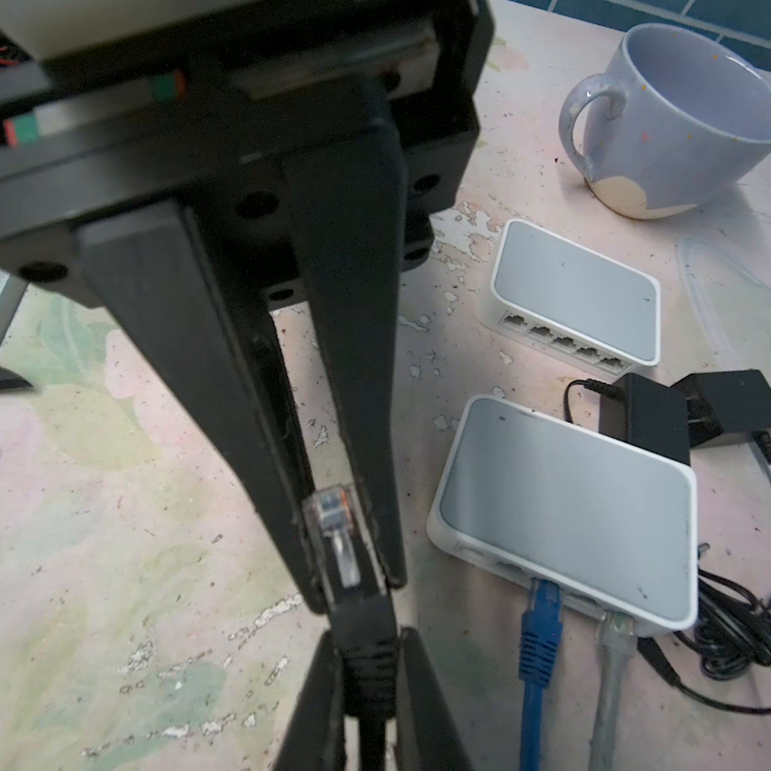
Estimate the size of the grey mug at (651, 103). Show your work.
True size ≈ 10.7 cm
Edge pixels: (611, 59), (726, 186)
Apparent size = √((726 - 611)² + (186 - 59)²) = 171 px
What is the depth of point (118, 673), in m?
0.158
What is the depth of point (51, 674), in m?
0.154
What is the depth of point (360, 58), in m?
0.073
